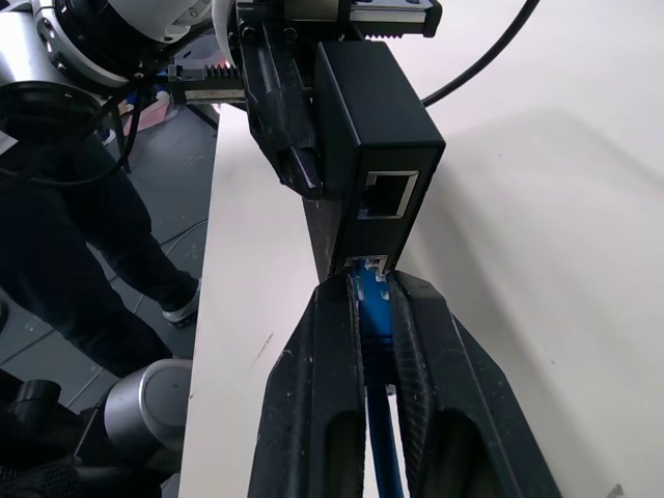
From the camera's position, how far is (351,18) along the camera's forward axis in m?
0.134

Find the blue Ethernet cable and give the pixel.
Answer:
(372, 302)

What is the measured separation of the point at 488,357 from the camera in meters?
0.069

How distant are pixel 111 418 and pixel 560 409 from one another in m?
0.327

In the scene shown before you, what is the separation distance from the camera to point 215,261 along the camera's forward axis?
27.5 cm

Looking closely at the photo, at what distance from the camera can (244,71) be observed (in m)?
0.120

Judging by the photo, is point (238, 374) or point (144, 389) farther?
point (144, 389)

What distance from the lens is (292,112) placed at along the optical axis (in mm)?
105

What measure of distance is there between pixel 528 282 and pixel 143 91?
0.245 metres

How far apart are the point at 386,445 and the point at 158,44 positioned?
0.778ft

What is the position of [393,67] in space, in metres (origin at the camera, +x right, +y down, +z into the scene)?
(0.016, -0.043, 0.096)

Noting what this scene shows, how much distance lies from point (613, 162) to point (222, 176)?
25.9cm

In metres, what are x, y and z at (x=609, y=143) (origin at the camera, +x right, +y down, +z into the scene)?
(0.165, -0.061, 0.236)

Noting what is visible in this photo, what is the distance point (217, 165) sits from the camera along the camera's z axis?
33.5cm

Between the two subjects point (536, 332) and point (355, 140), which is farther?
point (536, 332)

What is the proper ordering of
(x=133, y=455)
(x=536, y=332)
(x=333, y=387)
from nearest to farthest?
(x=333, y=387)
(x=536, y=332)
(x=133, y=455)

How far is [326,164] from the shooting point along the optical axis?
0.099 metres

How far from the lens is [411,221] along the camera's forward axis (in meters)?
0.095
